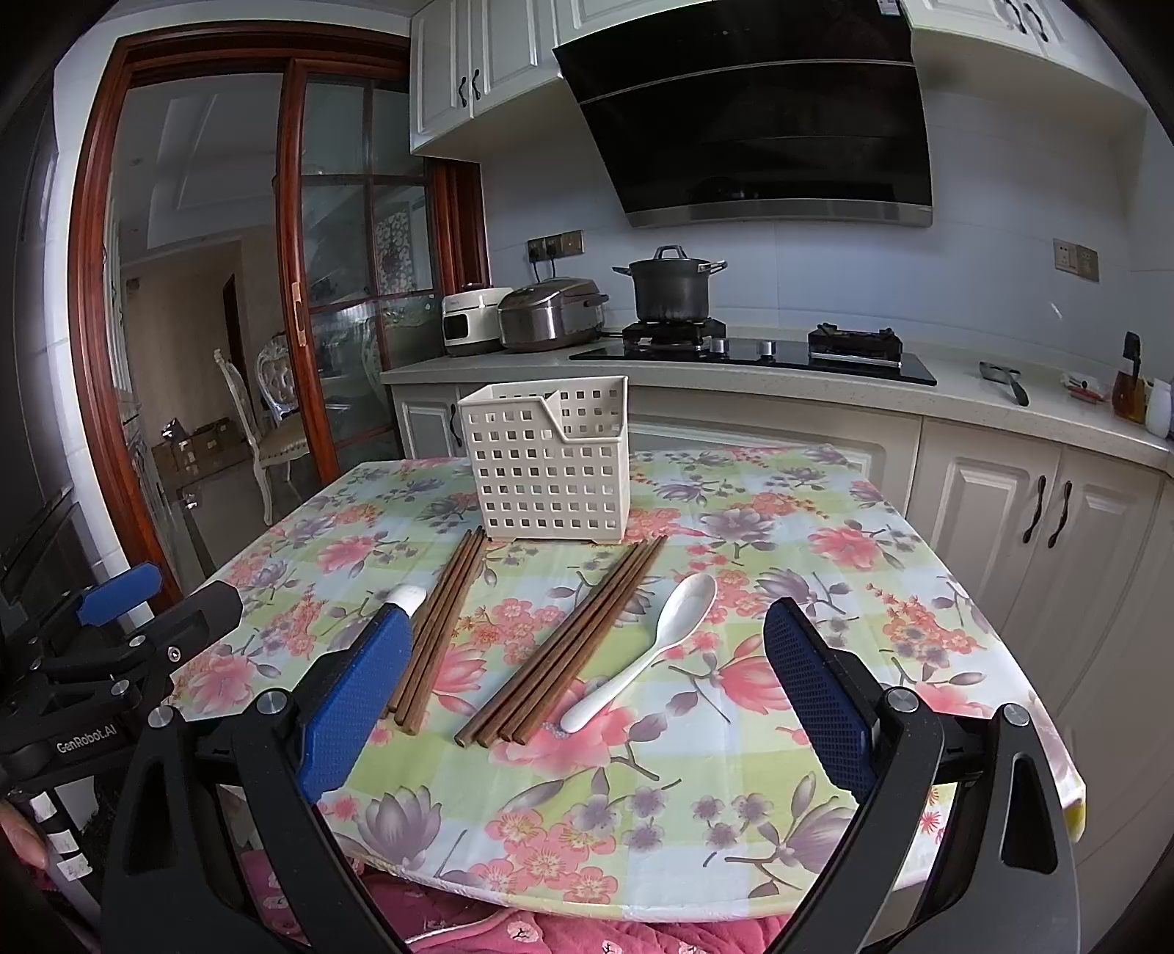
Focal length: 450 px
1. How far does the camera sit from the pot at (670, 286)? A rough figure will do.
~100cm.
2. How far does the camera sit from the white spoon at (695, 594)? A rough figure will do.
~33cm.
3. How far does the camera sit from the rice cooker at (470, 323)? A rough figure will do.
~139cm.
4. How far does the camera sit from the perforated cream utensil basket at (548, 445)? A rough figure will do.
~40cm.
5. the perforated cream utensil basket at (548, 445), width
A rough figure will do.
~15cm.
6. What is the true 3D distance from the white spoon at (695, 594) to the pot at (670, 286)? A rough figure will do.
~88cm.
